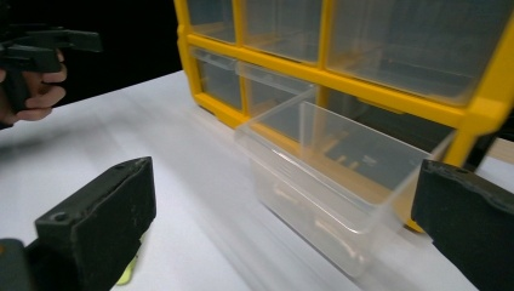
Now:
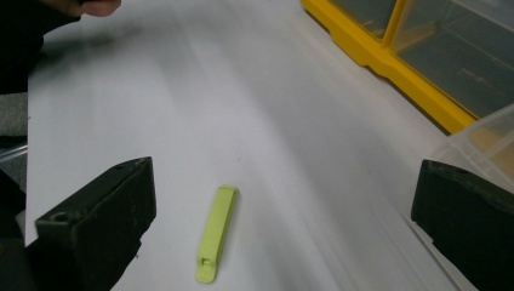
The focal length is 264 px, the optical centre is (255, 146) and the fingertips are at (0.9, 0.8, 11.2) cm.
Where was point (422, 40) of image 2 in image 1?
[269, 109]
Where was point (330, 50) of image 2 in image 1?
[217, 125]
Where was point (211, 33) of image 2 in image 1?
[129, 127]
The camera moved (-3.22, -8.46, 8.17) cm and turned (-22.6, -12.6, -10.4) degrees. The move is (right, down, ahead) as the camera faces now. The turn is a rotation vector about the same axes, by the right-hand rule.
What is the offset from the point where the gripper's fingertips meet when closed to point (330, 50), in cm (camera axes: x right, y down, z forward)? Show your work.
Match in image 1: (217, 125)
Lens distortion: small
With the camera's turn undone = (217, 125) rotated by (22.6, 12.6, 10.4) degrees = (290, 9)
Disparity in y = 9 − 50 = -41 px
Pixels from centre = 9 − 146 = -137 px
Depth = (focal length × move down − pixels from centre × move ahead) ÷ disparity = (264 × (-8.46) − (-137) × 8.17) ÷ (-41) = (-2233.44 − (-1119.29)) ÷ (-41) = -1114.15 ÷ (-41) = 27.2 cm
Right of the camera = (x − centre x) × depth ÷ focal length = (330 − 255) × 27.2 ÷ 264 = 7.7 cm
Down from the camera = (y − centre y) × depth ÷ focal length = (50 − 146) × 27.2 ÷ 264 = -9.9 cm
Offset = (right, down, depth) − fingertips = (7.7, -9.9, 27.2) − (0.9, 0.8, 11.2) = (6.8, -10.7, 16.0) cm
Between the fingers? no
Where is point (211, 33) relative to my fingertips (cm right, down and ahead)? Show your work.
Match in image 1: (129, 127)
Lens distortion: small
With the camera's turn undone = (129, 127) rotated by (22.6, 12.6, 10.4) degrees = (199, 0)
Disparity in y = 0 − 33 = -33 px
Pixels from centre = 0 − 146 = -146 px
Depth = (focal length × move down − pixels from centre × move ahead) ÷ disparity = (264 × (-8.46) − (-146) × 8.17) ÷ (-33) = (-2233.44 − (-1192.82)) ÷ (-33) = -1040.62 ÷ (-33) = 31.5 cm
Right of the camera = (x − centre x) × depth ÷ focal length = (211 − 255) × 31.5 ÷ 264 = -5.2 cm
Down from the camera = (y − centre y) × depth ÷ focal length = (33 − 146) × 31.5 ÷ 264 = -13.5 cm
Offset = (right, down, depth) − fingertips = (-5.2, -13.5, 31.5) − (0.9, 0.8, 11.2) = (-6.1, -14.3, 20.3) cm
Between the fingers? no
